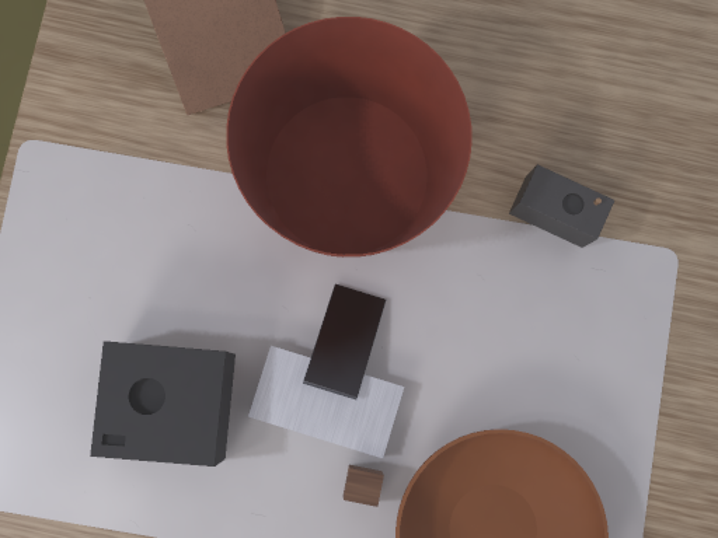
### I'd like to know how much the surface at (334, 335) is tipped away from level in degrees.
18

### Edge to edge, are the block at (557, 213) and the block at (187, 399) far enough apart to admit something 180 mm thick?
Yep.

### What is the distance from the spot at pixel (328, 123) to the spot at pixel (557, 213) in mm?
217

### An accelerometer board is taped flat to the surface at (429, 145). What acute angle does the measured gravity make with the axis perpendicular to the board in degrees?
81

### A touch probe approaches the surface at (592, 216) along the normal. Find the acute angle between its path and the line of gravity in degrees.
0

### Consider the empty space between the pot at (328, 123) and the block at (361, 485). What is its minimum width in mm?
174

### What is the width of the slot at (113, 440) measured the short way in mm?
8

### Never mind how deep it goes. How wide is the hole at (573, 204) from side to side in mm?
18

